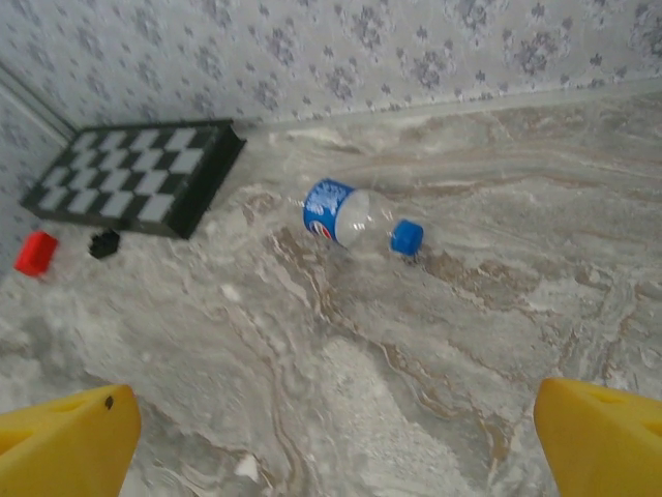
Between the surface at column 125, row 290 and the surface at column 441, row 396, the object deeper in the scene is the surface at column 125, row 290.
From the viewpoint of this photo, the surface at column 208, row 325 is 16.9 inches away.
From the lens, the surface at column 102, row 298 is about 20.2 inches away.
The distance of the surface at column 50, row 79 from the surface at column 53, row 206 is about 8.9 inches.
